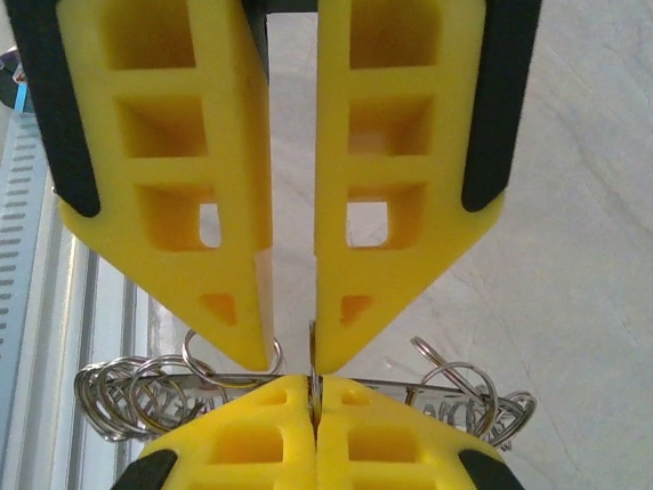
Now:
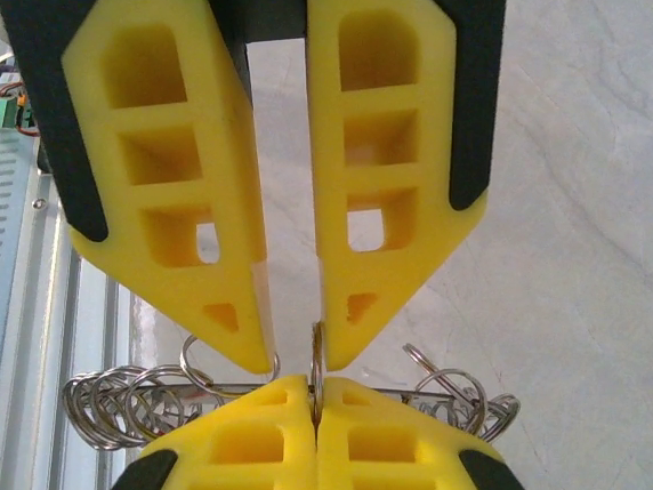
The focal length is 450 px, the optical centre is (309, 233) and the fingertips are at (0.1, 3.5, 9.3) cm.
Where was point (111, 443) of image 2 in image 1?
[118, 434]
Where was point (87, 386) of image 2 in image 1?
[95, 376]
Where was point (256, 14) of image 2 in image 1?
out of view
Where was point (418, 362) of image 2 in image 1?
[425, 356]
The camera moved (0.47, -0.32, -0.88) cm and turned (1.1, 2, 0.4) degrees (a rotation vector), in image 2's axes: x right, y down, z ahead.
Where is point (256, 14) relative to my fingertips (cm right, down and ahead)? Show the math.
Match in image 1: out of view, so can't triangulate
Depth by eye ~ 9.7 cm
Right of the camera = (x - centre x) * depth / focal length = (256 - 309) * 9.7 / 450 = -1.1 cm
Down from the camera = (y - centre y) * depth / focal length = (14 - 233) * 9.7 / 450 = -4.7 cm
From the fingertips = (right, down, depth) - fingertips = (-1.1, -4.7, 9.7) - (0.1, 3.5, 9.3) = (-1.2, -8.2, 0.4) cm
Would closing now pinch that exact spot? no
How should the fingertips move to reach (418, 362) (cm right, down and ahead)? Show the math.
Match in image 1: (425, 356)
Lens distortion: small
Without the rotation = (425, 356) rotated by (-1.1, -2, -0.4) degrees = (410, 364)
Disparity in x = 410 - 418 = -8 px, too small to triangulate
Depth by eye ~ 30.5 cm
Right of the camera = (x - centre x) * depth / focal length = (418 - 309) * 30.5 / 450 = 7.4 cm
Down from the camera = (y - centre y) * depth / focal length = (362 - 233) * 30.5 / 450 = 8.7 cm
From the fingertips = (right, down, depth) - fingertips = (7.4, 8.7, 30.5) - (0.1, 3.5, 9.3) = (7.3, 5.2, 21.2) cm
Would closing now pinch that exact spot? no
